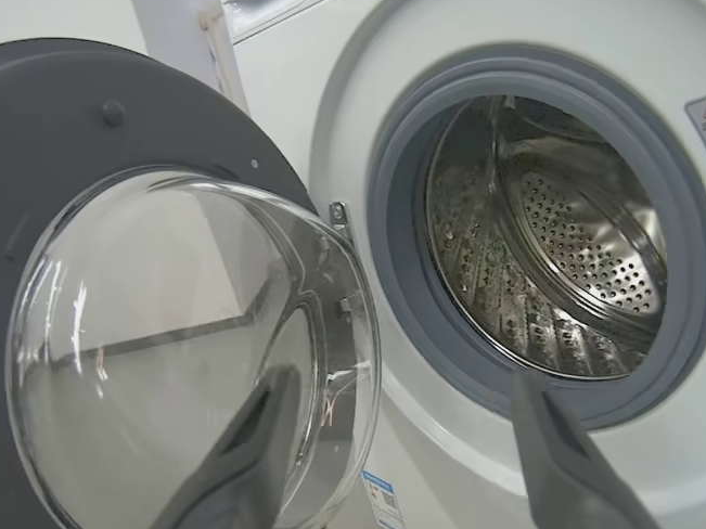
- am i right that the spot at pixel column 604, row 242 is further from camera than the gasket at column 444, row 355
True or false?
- true
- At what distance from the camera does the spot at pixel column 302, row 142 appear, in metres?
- 0.554 m
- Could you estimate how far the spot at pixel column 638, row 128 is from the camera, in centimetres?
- 32.1 cm
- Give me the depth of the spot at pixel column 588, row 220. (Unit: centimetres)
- 62.5 cm
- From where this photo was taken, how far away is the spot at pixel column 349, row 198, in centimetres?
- 54.4 cm
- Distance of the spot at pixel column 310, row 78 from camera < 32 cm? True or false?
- false
